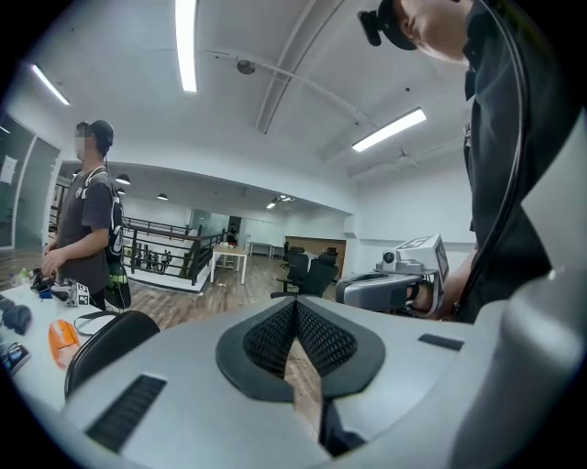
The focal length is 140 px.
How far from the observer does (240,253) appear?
125.82 inches

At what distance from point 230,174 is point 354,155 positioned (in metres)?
2.73

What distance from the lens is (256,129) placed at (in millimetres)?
2545

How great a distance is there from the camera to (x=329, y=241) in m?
4.72

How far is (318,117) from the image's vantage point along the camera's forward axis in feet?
6.86

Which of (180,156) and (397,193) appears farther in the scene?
(397,193)

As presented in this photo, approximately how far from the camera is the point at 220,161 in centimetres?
227.5

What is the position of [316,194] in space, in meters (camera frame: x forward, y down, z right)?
(3.138, -0.865, 0.522)

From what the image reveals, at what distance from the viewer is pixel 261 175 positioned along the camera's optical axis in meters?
2.61

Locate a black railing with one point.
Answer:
(160, 259)

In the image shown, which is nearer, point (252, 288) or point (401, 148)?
point (401, 148)

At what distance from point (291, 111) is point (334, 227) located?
3526 millimetres

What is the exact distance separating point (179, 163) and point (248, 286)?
2.94 meters

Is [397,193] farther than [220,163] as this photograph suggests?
Yes

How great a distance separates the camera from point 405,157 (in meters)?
2.08

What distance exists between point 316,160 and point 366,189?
1.57 m

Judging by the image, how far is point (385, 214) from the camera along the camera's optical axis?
2.89 metres

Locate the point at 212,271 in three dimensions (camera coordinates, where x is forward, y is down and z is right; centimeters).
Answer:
(275.7, 90.1, -183.8)
